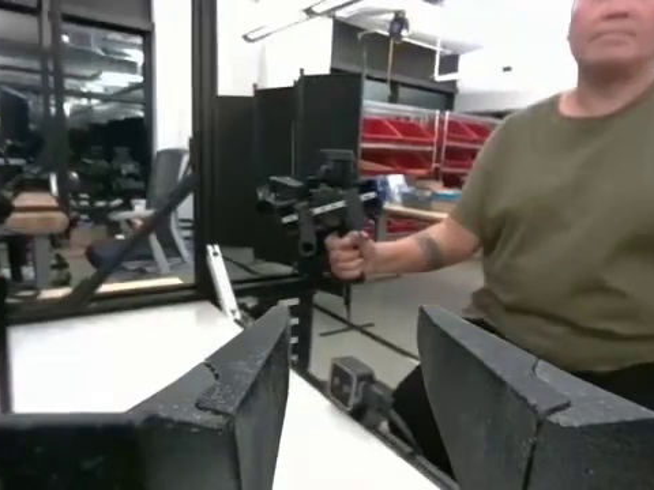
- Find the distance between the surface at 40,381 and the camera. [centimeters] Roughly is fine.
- 46 cm
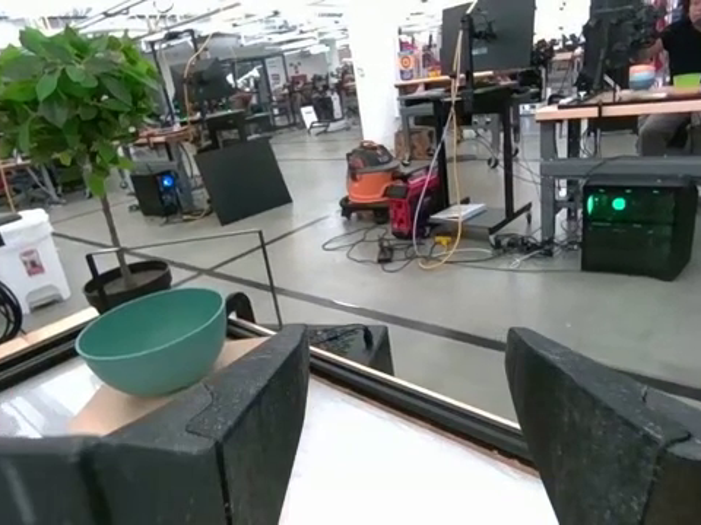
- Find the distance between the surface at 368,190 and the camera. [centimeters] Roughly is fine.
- 391 cm
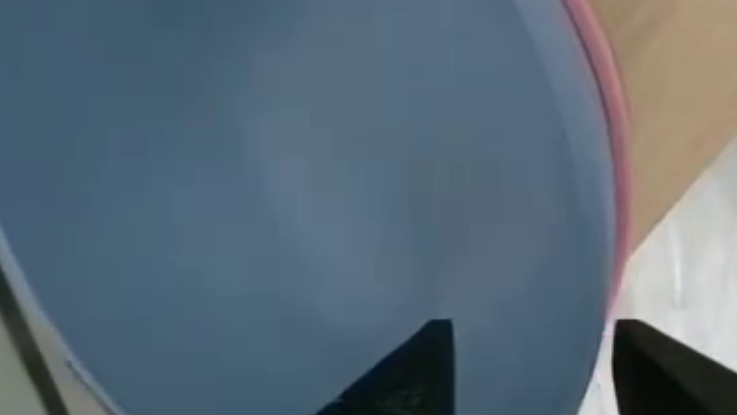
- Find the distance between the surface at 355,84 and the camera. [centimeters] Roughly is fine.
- 19 cm
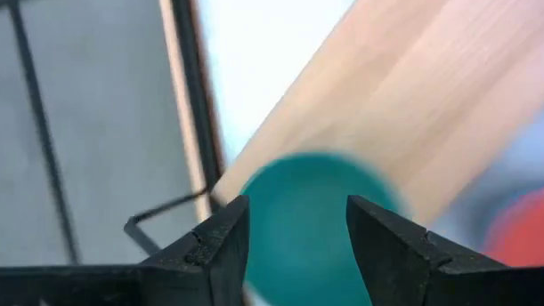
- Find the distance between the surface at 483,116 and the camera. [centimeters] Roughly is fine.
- 25 cm
